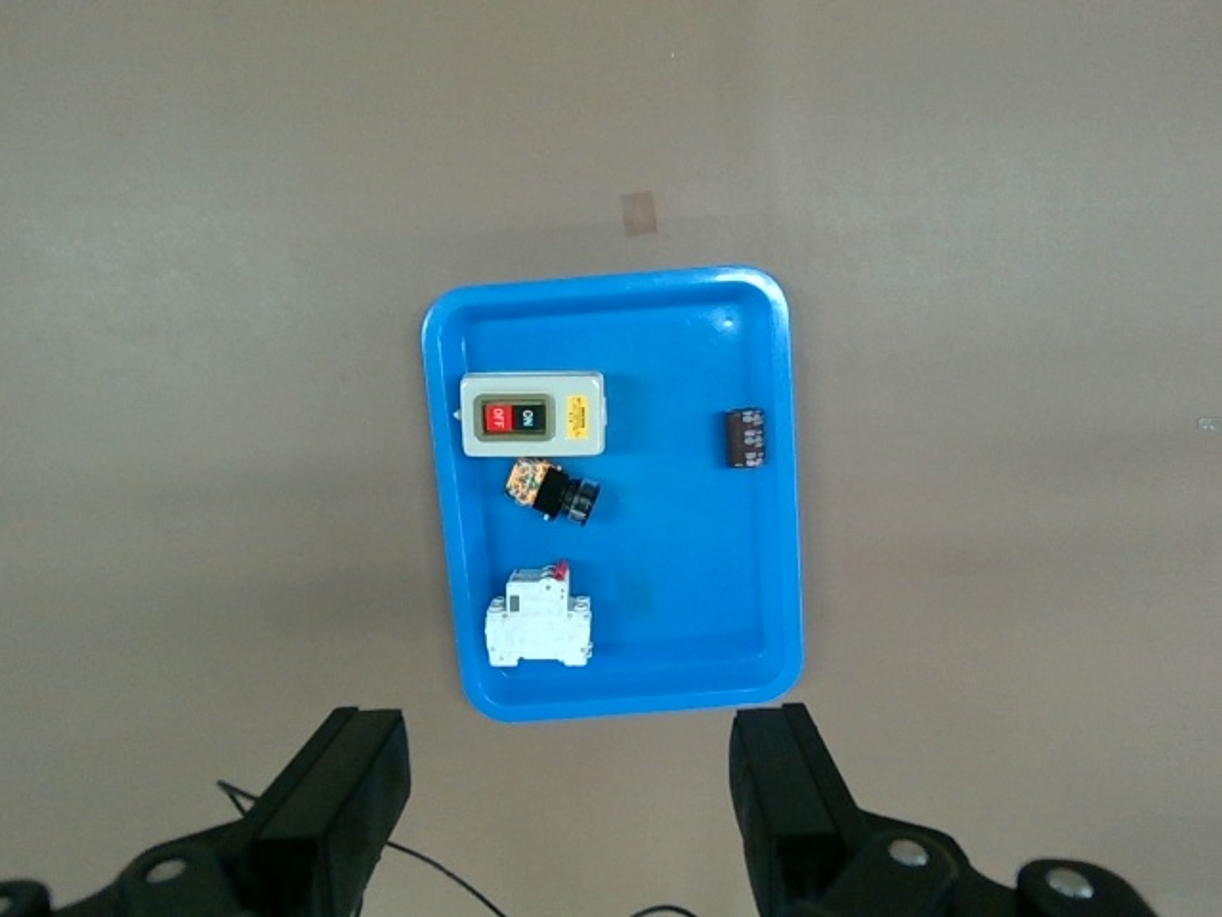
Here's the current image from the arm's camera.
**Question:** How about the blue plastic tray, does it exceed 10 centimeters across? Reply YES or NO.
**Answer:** YES

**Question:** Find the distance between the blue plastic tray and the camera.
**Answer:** around 58.6 centimeters

